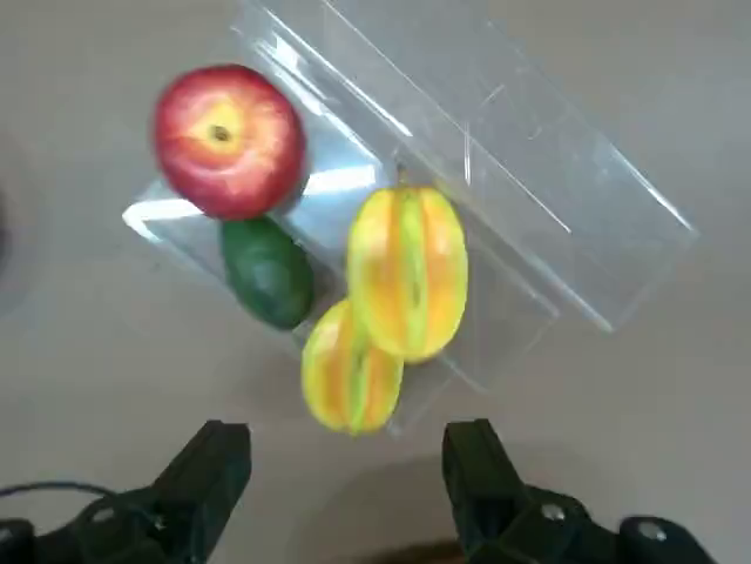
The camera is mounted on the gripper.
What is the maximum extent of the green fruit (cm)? 8.6 cm.
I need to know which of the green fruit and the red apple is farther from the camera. The green fruit.
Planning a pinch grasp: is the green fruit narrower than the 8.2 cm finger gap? Yep.
